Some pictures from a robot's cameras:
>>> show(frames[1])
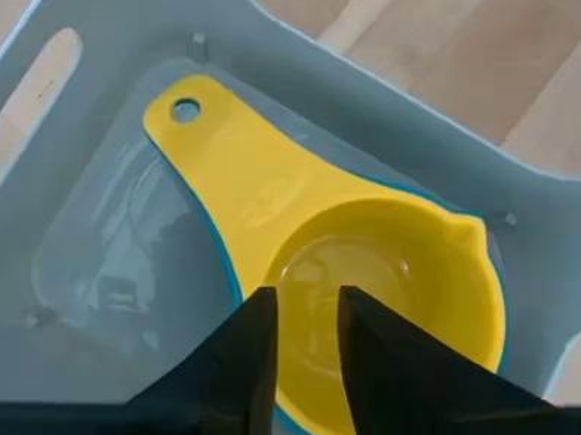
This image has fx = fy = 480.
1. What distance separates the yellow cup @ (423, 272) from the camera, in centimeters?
17.2
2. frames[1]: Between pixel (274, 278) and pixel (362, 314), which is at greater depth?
pixel (274, 278)
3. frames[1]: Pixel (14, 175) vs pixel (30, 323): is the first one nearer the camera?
Yes
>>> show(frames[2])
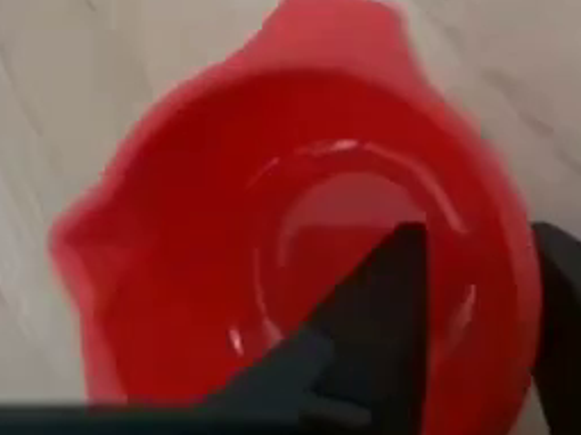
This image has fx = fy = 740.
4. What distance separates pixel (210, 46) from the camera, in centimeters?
14.0
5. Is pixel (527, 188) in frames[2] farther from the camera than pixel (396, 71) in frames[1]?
No
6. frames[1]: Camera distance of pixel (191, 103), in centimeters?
16.2
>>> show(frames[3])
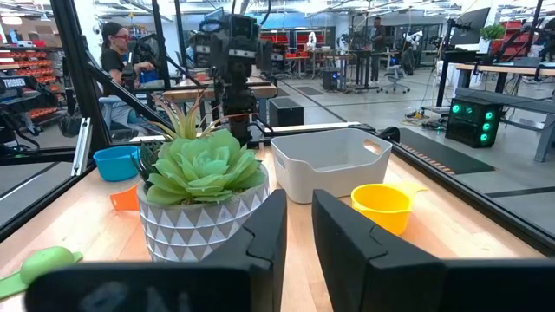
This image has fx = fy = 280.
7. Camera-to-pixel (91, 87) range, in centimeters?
67.5
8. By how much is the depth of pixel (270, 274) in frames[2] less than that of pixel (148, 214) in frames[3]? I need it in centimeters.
12.5
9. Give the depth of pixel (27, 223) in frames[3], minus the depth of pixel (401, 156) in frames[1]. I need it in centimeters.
25.7
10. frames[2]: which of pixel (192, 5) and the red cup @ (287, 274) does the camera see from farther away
pixel (192, 5)
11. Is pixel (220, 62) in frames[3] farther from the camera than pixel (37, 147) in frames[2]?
Yes
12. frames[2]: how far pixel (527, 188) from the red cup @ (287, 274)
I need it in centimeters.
4.0
